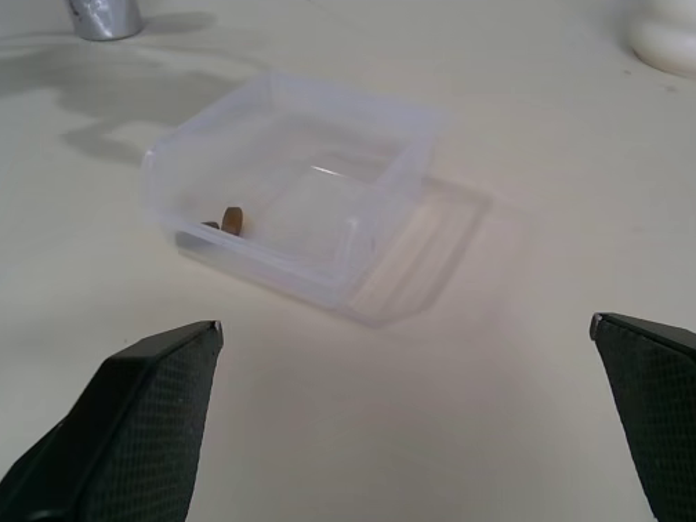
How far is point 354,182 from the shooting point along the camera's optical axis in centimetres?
28.9

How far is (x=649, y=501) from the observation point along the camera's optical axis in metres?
0.08

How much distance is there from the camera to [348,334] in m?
0.21

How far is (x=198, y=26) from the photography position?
0.46 m

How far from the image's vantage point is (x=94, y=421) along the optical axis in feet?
0.21

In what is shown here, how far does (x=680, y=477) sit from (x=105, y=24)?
480 mm

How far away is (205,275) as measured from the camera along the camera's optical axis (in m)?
0.24

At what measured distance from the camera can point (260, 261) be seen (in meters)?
0.22

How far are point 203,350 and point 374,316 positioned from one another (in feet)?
0.44

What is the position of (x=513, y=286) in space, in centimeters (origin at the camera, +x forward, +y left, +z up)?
(23.5, -7.2, -1.1)

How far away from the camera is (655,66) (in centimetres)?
42.3

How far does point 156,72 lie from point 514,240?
0.927 feet

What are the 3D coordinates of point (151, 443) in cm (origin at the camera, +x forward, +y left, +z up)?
(7.0, 2.6, -2.4)

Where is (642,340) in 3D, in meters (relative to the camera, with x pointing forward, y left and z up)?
(0.083, -0.046, -0.012)

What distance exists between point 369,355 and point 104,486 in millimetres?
149

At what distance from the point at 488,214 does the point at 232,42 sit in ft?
0.90

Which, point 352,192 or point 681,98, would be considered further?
point 681,98

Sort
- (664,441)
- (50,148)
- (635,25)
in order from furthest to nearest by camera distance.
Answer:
(635,25), (50,148), (664,441)

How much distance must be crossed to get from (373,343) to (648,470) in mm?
133

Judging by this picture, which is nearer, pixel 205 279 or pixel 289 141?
pixel 205 279

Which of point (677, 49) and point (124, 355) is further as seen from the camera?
point (677, 49)

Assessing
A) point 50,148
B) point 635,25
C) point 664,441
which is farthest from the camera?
point 635,25

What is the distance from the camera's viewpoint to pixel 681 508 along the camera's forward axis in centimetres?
7.1
